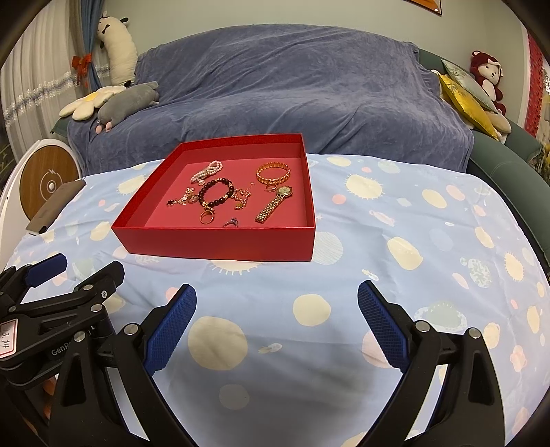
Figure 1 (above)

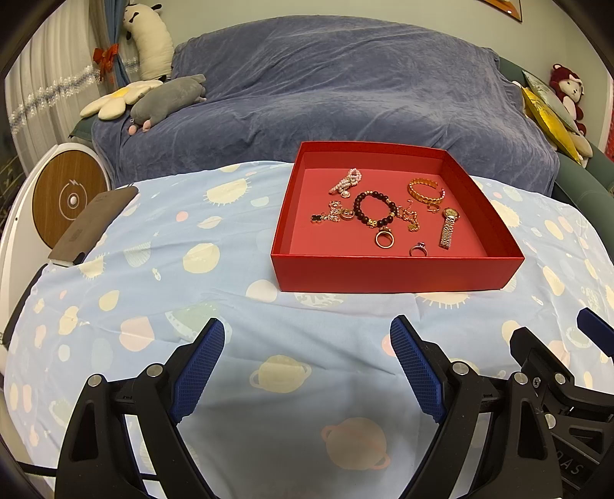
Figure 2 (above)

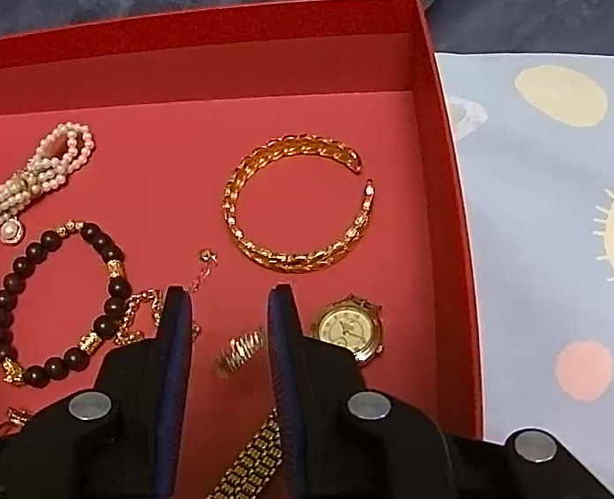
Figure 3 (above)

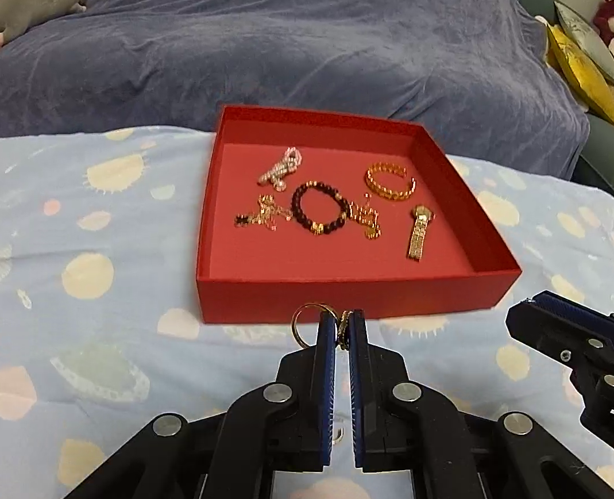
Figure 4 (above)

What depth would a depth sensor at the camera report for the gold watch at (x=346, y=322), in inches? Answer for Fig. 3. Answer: The estimated depth of the gold watch at (x=346, y=322) from the camera is 6.7 inches.
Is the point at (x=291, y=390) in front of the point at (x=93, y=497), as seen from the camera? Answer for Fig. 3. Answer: No.
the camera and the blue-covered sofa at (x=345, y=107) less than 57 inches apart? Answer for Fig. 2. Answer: Yes.
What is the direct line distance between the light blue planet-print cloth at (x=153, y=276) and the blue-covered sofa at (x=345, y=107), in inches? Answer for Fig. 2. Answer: Measured in 3D, the distance from the light blue planet-print cloth at (x=153, y=276) to the blue-covered sofa at (x=345, y=107) is 30.2 inches.
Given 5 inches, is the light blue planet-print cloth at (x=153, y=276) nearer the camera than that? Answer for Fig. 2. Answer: No.
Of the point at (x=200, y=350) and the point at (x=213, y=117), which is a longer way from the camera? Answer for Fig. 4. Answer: Checking the point at (x=200, y=350) against the point at (x=213, y=117), the farther from the camera turns out to be the point at (x=213, y=117).
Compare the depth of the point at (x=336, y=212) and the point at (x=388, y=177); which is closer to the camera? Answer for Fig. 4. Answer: Of the point at (x=336, y=212) and the point at (x=388, y=177), the lower depth value goes to the point at (x=336, y=212).
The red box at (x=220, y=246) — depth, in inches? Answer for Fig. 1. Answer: The distance between the lens and the red box at (x=220, y=246) is 8.2 inches.
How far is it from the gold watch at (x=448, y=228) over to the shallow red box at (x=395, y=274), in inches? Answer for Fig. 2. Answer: The Euclidean distance from the gold watch at (x=448, y=228) to the shallow red box at (x=395, y=274) measures 5.2 inches.
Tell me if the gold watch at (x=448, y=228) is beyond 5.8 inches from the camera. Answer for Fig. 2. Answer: Yes.
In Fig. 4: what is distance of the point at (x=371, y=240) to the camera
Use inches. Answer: The point at (x=371, y=240) is at a depth of 12.6 inches.
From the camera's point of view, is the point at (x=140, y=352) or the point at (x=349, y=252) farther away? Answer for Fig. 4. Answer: Depth comparison of the point at (x=349, y=252) and the point at (x=140, y=352): the farther is the point at (x=349, y=252).
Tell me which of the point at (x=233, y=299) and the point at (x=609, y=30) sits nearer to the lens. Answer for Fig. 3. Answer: In the depth comparison of the point at (x=233, y=299) and the point at (x=609, y=30), the closer one is the point at (x=233, y=299).
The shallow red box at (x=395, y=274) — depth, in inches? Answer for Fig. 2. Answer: Seen from the camera, the shallow red box at (x=395, y=274) lies at a depth of 7.3 inches.
